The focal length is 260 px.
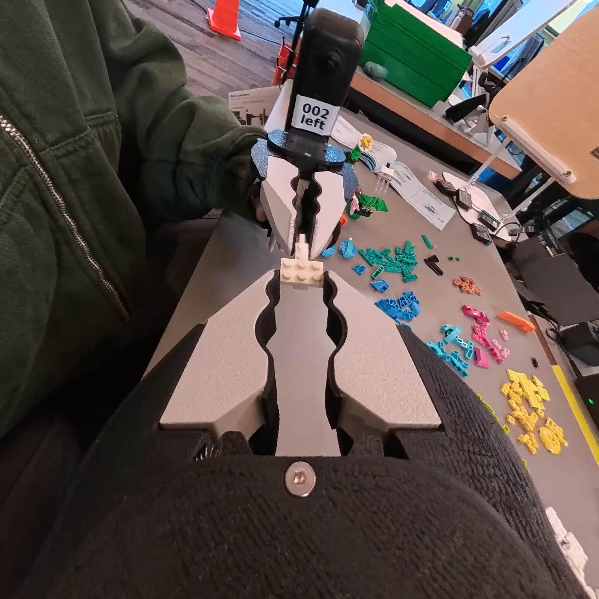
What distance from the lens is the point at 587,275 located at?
5.972ft

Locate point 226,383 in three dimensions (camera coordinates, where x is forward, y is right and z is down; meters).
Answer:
(0.074, -0.020, 0.024)

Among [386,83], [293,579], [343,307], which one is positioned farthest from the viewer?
[386,83]

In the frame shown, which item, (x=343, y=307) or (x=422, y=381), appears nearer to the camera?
(x=422, y=381)

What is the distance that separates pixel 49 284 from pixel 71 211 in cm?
6.0

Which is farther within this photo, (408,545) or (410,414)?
(410,414)

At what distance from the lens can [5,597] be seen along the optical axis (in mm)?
196

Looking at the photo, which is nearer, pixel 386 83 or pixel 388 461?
pixel 388 461

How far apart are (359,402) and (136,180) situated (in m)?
0.387

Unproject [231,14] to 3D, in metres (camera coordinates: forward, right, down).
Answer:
(2.439, -0.632, -2.656)

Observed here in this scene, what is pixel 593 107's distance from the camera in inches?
19.88

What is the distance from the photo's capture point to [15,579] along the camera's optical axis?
203mm

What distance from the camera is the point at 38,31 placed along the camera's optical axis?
0.162m

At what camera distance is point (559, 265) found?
586 mm

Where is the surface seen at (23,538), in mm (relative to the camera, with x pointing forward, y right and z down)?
(216, -221, 193)

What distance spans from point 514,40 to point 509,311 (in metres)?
0.863

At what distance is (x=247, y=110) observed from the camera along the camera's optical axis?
0.890 meters

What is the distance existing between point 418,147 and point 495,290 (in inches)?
21.56

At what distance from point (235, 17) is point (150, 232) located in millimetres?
3333

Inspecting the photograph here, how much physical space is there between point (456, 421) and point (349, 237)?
0.366m

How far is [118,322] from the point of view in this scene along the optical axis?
275 millimetres

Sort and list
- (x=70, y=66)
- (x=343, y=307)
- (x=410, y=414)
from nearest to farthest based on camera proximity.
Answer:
(x=410, y=414)
(x=343, y=307)
(x=70, y=66)

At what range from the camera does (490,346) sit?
1.298 feet
